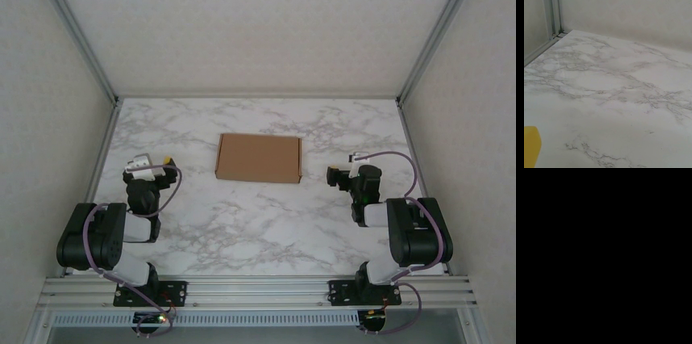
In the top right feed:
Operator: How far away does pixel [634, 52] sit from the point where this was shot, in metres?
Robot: 0.413 metres
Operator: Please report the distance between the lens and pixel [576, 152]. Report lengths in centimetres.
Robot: 20.9 centimetres
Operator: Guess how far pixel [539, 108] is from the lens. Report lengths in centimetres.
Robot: 26.1 centimetres
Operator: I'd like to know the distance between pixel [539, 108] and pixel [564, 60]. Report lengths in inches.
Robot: 5.2 inches
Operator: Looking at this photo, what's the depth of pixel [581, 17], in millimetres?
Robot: 498 millimetres
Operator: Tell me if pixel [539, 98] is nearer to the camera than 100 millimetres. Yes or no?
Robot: No
